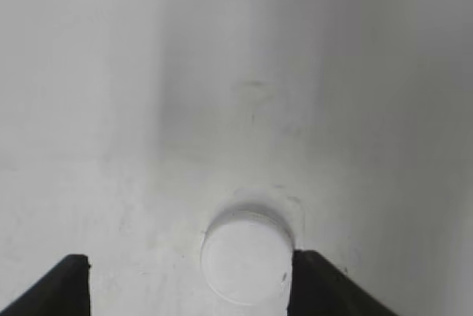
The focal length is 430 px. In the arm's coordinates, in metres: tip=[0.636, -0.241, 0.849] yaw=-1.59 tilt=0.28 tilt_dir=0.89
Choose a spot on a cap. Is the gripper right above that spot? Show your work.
Cap: pixel (247, 258)
Going straight down, the gripper lands at: (223, 214)
Offset right in the image ≈ 0.011 m
Offset up in the image ≈ -0.020 m
Image right, in the arm's axes = (cos(yaw), sin(yaw)) = (cos(-1.59), sin(-1.59)) = (-0.019, -1.000)
Image up, in the arm's axes = (-sin(yaw), cos(yaw)) = (1.000, -0.019)
Move = offset right × image right + offset up × image up = 0.011 × (-0.019, -1.000) + (-0.020) × (1.000, -0.019) = (-0.020, -0.011) m
Goal = tip + move = (0.636, -0.241) + (-0.020, -0.011) = (0.616, -0.252) m
Length of the move = √((-0.020)² + (-0.011)²) = 0.023 m
Lined up (within 0.02 m)? 0.023 ≥ 0.02, so no
